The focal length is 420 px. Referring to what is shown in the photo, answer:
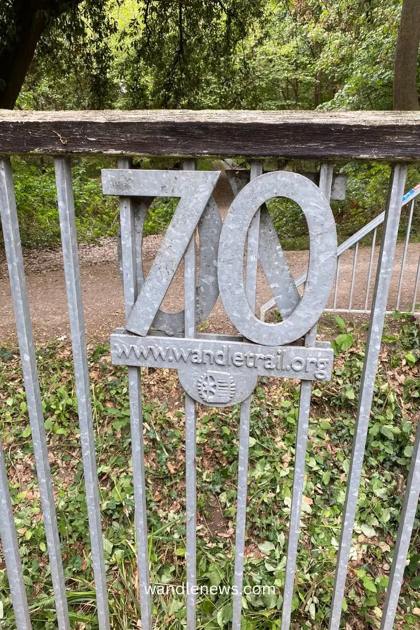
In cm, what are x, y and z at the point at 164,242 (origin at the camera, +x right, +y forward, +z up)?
(-14, 125, 22)

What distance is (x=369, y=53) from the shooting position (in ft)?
26.9

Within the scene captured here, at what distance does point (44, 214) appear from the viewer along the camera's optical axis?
8.82m

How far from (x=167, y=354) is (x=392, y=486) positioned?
9.35 ft

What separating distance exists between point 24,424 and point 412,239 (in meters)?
7.70

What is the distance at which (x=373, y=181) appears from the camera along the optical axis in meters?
8.39

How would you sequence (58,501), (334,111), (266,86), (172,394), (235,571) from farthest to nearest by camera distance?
(266,86)
(172,394)
(58,501)
(235,571)
(334,111)

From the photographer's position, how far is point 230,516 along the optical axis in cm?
328

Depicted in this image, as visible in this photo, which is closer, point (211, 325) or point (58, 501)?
point (58, 501)

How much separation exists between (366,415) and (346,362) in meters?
2.97

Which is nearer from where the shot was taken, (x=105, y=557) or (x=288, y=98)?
(x=105, y=557)

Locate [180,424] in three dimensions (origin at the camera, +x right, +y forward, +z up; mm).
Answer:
(-270, 3887, -1007)

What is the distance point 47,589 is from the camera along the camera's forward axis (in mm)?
2750

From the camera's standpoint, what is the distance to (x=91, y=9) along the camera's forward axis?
6305 millimetres

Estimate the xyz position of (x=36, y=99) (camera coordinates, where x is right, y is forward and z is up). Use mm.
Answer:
(-4476, 10891, 5557)

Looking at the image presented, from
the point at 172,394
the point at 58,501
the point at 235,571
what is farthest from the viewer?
the point at 172,394

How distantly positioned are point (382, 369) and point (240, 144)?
358 cm

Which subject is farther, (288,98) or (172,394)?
(288,98)

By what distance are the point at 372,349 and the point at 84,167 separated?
11.2 m

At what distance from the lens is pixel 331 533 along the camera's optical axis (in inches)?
120

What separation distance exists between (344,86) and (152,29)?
4.13 meters

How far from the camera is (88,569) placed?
9.55 feet

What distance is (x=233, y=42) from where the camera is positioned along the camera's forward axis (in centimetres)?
729
